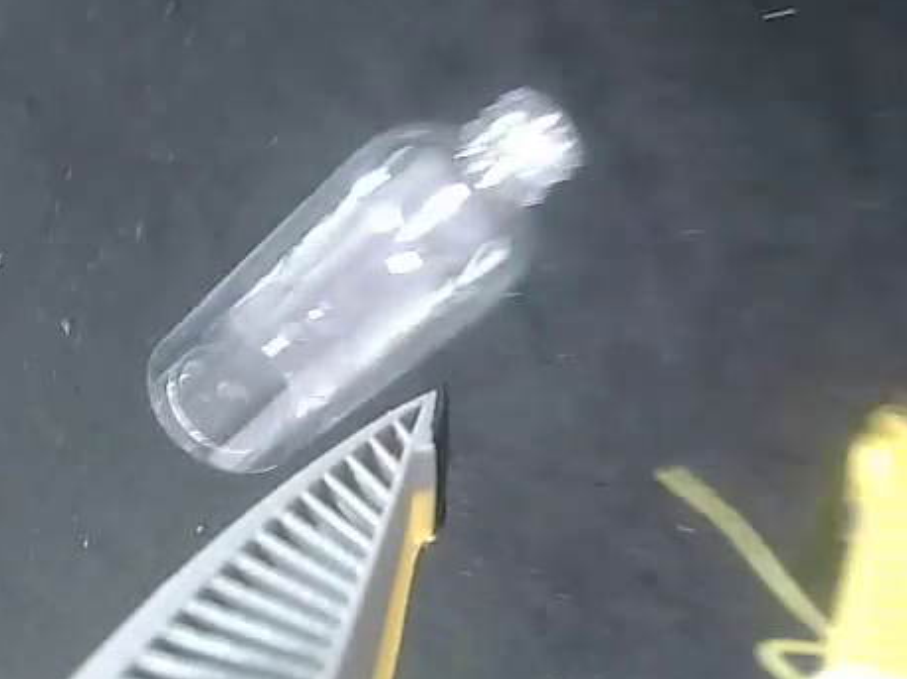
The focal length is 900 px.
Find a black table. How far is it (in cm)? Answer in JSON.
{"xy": [882, 129], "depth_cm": 17.3}
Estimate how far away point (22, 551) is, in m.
0.329
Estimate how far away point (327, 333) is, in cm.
23.8
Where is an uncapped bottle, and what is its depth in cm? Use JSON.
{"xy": [355, 278], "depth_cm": 22.9}
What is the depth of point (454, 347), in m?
0.225
